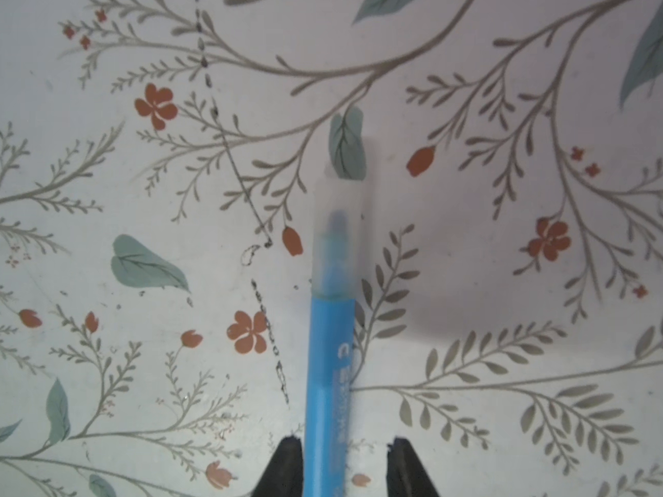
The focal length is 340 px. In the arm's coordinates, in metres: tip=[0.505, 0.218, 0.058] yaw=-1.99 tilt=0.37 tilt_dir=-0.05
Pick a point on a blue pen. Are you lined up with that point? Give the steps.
Blue pen: pixel (336, 192)
Going straight down, the gripper lands at: (352, 406)
Offset right in the image ~ -0.005 m
Offset up in the image ~ 0.069 m
Image right, in the arm's axes = (cos(yaw), sin(yaw)) = (cos(-1.99), sin(-1.99)) = (-0.407, -0.913)
Image up, in the arm's axes = (-sin(yaw), cos(yaw)) = (0.913, -0.407)
Move = offset right * image right + offset up * image up = -0.005 * (-0.407, -0.913) + 0.069 * (0.913, -0.407) = (0.065, -0.024) m
Goal = tip + move = (0.505, 0.218) + (0.065, -0.024) = (0.570, 0.194) m
Length of the move = sqrt(0.065**2 + (-0.024)**2) = 0.069 m
Lined up (within 0.02 m)? 0.069 >= 0.02, so no
